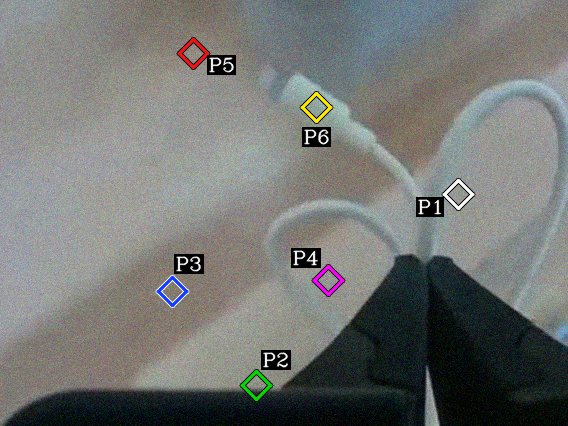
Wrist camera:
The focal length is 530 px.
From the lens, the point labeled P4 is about 200 mm away.
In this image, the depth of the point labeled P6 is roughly 203 mm.
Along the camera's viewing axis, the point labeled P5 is 213 mm out.
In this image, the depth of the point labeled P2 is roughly 195 mm.
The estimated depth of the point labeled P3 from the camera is 201 mm.
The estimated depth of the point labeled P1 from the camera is 202 mm.
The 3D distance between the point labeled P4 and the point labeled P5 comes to 102 mm.
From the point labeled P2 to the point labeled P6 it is 104 mm.
